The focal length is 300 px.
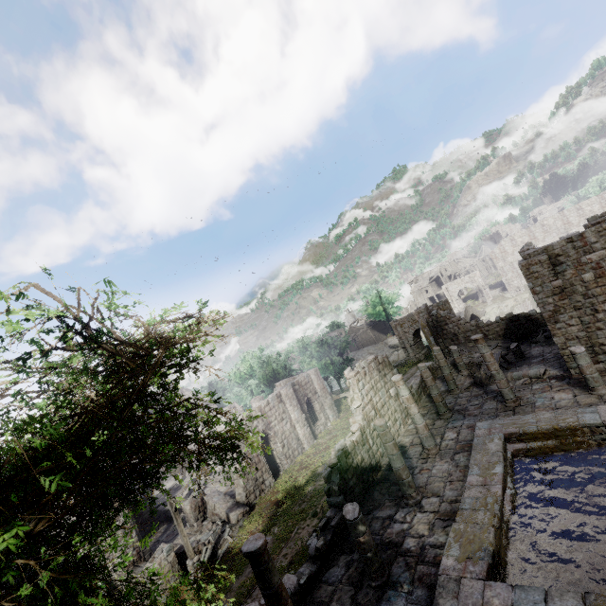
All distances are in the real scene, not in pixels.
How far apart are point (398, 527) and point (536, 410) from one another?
8.81m

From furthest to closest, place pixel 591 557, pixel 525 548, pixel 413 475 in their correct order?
pixel 413 475
pixel 525 548
pixel 591 557

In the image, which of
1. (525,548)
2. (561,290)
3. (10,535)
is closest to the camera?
(10,535)

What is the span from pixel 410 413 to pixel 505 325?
54.0ft

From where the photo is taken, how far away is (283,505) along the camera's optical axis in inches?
805

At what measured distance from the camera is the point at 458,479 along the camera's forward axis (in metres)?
12.3

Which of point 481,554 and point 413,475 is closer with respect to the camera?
point 481,554

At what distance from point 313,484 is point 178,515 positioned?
345 inches

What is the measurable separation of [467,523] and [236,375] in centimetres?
4524

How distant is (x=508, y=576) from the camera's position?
8203 millimetres

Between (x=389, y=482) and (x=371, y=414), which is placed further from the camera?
(x=371, y=414)

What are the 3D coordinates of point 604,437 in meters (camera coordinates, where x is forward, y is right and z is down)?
(11.28, 11.23, 5.02)

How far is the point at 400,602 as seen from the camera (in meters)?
8.53

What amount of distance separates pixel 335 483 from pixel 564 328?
14.1m

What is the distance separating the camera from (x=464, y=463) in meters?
13.1

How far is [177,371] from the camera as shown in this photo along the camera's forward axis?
130 inches

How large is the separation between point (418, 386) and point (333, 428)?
1128 centimetres

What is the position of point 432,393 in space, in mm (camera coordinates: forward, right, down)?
(17781, 7585, 5307)

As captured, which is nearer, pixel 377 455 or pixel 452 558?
pixel 452 558

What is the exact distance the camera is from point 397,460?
12.2m

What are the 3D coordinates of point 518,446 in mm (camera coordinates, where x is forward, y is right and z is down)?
(12992, 9237, 6151)

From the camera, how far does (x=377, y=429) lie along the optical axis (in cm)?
1239

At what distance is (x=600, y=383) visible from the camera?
1346 centimetres
